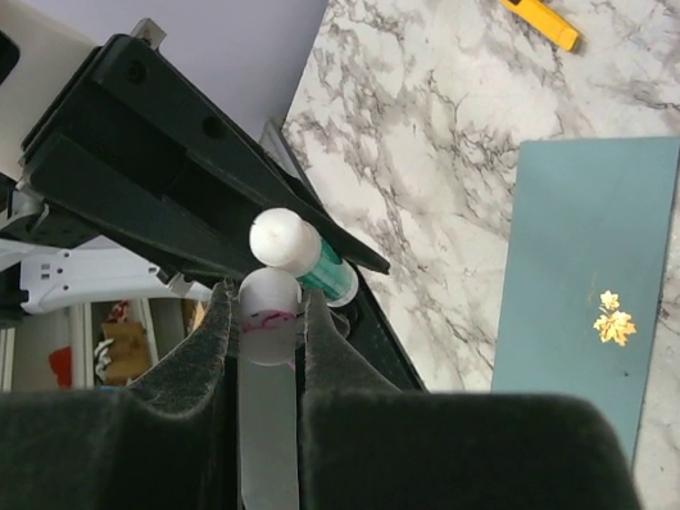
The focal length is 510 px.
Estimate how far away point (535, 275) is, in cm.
36.8
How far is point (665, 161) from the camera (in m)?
0.293
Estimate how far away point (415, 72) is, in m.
0.499
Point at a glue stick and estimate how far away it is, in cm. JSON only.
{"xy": [288, 244], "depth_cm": 14.6}
